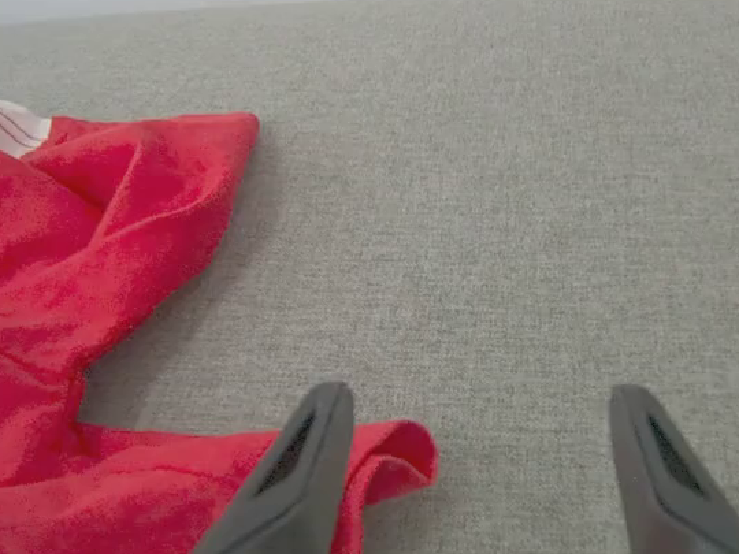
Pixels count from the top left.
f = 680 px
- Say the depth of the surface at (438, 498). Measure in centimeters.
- That's 16.4 cm.
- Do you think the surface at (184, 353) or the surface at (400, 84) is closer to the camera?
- the surface at (184, 353)
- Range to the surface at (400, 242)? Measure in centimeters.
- About 22.5 cm.
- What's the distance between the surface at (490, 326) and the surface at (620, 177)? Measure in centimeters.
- Around 7.8 cm, point to point.
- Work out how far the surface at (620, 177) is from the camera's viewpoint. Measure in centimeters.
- 22.7 cm.
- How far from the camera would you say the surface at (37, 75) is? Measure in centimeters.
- Depth: 35.8 cm.
